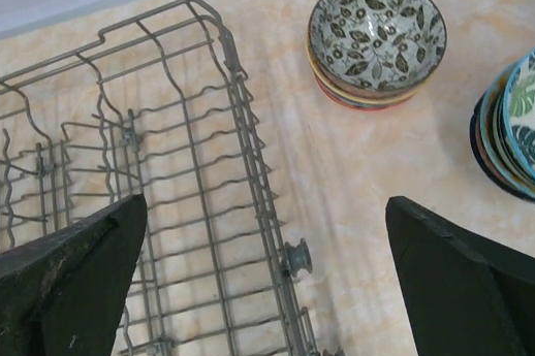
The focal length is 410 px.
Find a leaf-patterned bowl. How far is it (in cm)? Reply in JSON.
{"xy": [376, 37], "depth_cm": 39.2}
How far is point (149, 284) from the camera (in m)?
0.434
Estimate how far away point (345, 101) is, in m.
0.360
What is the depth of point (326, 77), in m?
0.350
